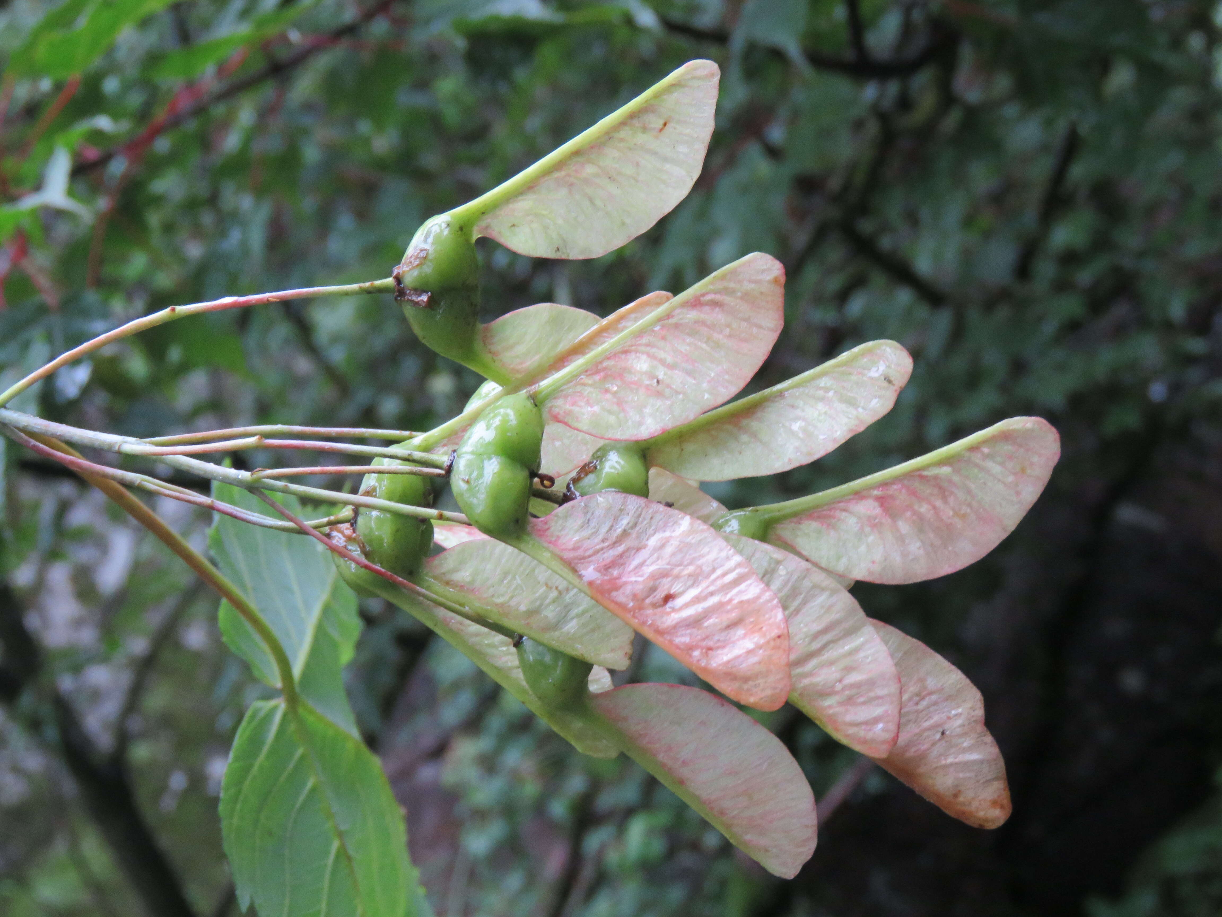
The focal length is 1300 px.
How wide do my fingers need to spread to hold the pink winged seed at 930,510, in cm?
around 1cm
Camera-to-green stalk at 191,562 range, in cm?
around 12cm
